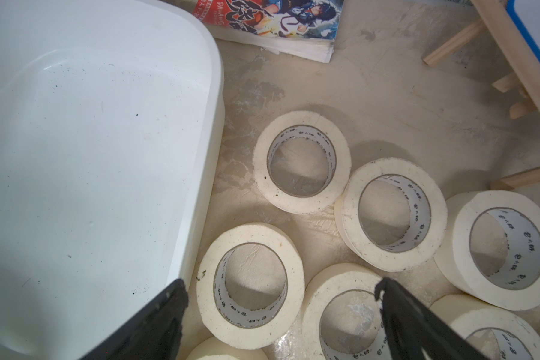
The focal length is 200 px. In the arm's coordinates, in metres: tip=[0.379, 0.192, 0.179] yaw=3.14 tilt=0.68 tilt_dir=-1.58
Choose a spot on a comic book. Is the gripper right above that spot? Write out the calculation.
Comic book: pixel (291, 26)
Spot straight below the gripper: (284, 255)
Error right in the image ≈ 0.007 m
Error up in the image ≈ 0.280 m
Image right, in the arm's axes = (cos(yaw), sin(yaw)) = (cos(3.14), sin(3.14)) = (-1.000, 0.002)
Image up, in the arm's axes = (-sin(yaw), cos(yaw)) = (-0.002, -1.000)
Move = error right × image right + error up × image up = 0.007 × (-1.000, 0.002) + 0.280 × (-0.002, -1.000) = (-0.008, -0.280) m
Target = tip + move = (0.379, 0.192) + (-0.008, -0.280) = (0.371, -0.088) m
Length of the move = √((-0.008)² + (-0.280)²) = 0.280 m
Lined up (within 0.02 m)? 0.280 ≥ 0.02, so no
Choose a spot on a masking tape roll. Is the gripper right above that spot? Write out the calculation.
Masking tape roll: pixel (249, 329)
Spot straight below the gripper: (284, 255)
Error right in the image ≈ -0.037 m
Error up in the image ≈ -0.069 m
Image right, in the arm's axes = (cos(yaw), sin(yaw)) = (cos(3.14), sin(3.14)) = (-1.000, 0.002)
Image up, in the arm's axes = (-sin(yaw), cos(yaw)) = (-0.002, -1.000)
Move = error right × image right + error up × image up = -0.037 × (-1.000, 0.002) + (-0.069) × (-0.002, -1.000) = (0.037, 0.069) m
Target = tip + move = (0.379, 0.192) + (0.037, 0.069) = (0.416, 0.261) m
Length of the move = √(0.037² + 0.069²) = 0.078 m
Lined up (within 0.02 m)? 0.078 ≥ 0.02, so no
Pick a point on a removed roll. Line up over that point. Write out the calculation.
Removed roll: pixel (520, 285)
Spot straight below the gripper: (284, 255)
Error right in the image ≈ 0.257 m
Error up in the image ≈ -0.028 m
Image right, in the arm's axes = (cos(yaw), sin(yaw)) = (cos(3.14), sin(3.14)) = (-1.000, 0.002)
Image up, in the arm's axes = (-sin(yaw), cos(yaw)) = (-0.002, -1.000)
Move = error right × image right + error up × image up = 0.257 × (-1.000, 0.002) + (-0.028) × (-0.002, -1.000) = (-0.257, 0.029) m
Target = tip + move = (0.379, 0.192) + (-0.257, 0.029) = (0.122, 0.221) m
Length of the move = √((-0.257)² + 0.029²) = 0.259 m
Lined up to begin with (within 0.02 m)? 0.259 ≥ 0.02, so no
